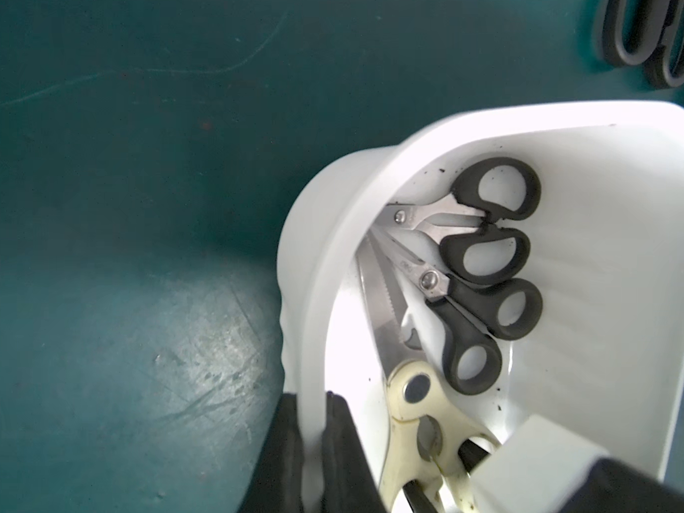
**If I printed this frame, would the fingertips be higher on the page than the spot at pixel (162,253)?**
No.

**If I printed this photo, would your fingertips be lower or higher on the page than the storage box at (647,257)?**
Lower.

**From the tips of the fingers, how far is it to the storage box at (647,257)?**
Roughly 14.6cm.

